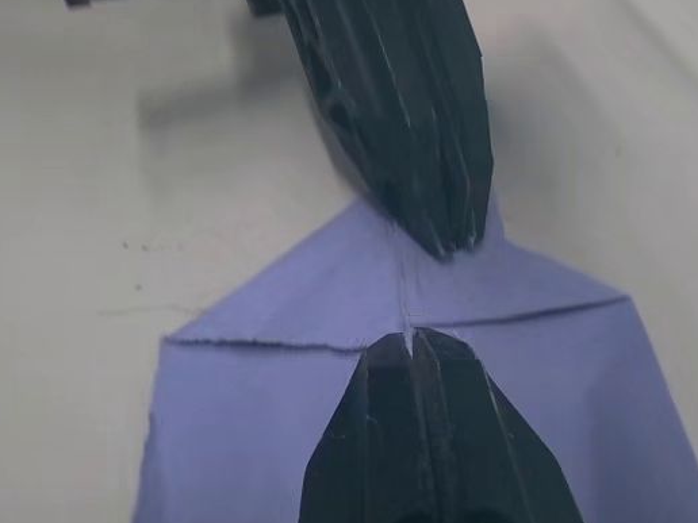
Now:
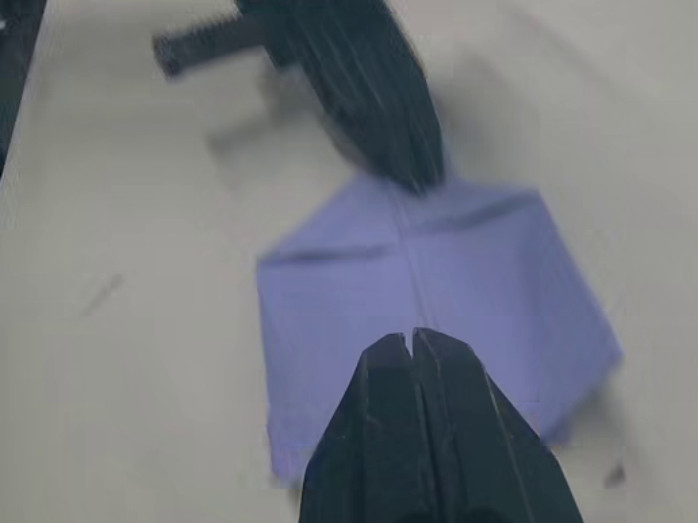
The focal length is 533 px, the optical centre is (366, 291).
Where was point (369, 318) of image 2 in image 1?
hidden
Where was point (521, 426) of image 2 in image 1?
on the gripper
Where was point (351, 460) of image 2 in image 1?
on the gripper
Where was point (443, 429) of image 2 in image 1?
on the gripper
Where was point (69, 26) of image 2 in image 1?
out of view
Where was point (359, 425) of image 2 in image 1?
on the gripper
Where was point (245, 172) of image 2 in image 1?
[190, 166]
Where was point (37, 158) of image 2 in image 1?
out of view
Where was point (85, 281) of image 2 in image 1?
out of view
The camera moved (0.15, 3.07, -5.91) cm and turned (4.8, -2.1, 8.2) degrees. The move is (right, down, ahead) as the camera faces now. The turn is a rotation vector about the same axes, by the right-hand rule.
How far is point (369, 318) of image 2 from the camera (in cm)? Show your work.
In image 1: hidden, so can't triangulate
Depth by eye: about 15.9 cm
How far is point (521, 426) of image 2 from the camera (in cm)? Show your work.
In image 1: it moves with the camera, so can't triangulate
Depth by eye: about 7.1 cm
